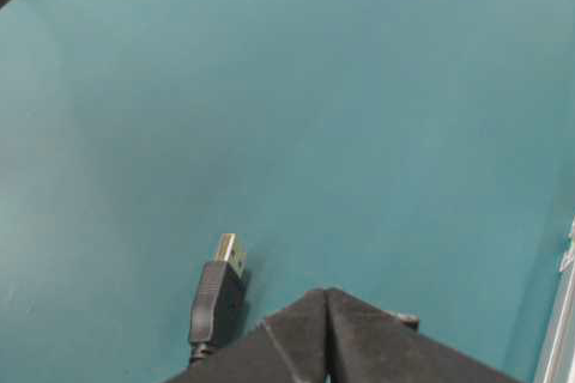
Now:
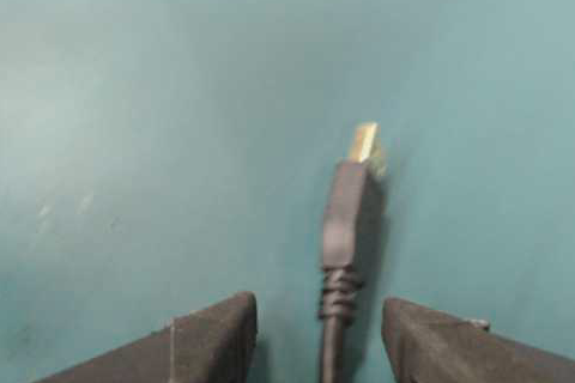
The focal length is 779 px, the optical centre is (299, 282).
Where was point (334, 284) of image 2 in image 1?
[199, 354]
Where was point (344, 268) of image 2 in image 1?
[206, 343]
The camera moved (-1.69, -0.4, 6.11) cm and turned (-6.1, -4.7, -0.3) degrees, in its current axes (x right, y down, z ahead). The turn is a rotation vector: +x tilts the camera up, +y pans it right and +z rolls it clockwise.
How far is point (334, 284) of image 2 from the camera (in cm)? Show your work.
In image 1: (199, 354)
Lens distortion: small
With the camera's turn undone = (199, 354) rotated by (6.1, 4.7, 0.3) degrees = (264, 270)
Shift in x = 264 - 334 = -70 px
Pixels from centre = 264 - 299 = -35 px
Depth = (focal length * move right - pixels from centre * move ahead) / shift = (779 * (-1.69) - (-35) * 6.11) / (-70) = (-1316.51 - (-213.85)) / (-70) = -1102.66 / (-70) = 15.8 cm
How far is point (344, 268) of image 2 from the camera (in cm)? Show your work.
In image 1: (206, 343)
Lens distortion: small
With the camera's turn undone = (206, 343) rotated by (6.1, 4.7, 0.3) degrees = (270, 259)
Shift in x = 270 - 344 = -74 px
Pixels from centre = 270 - 299 = -29 px
Depth = (focal length * move right - pixels from centre * move ahead) / shift = (779 * (-1.69) - (-29) * 6.11) / (-74) = (-1316.51 - (-177.19)) / (-74) = -1139.32 / (-74) = 15.4 cm
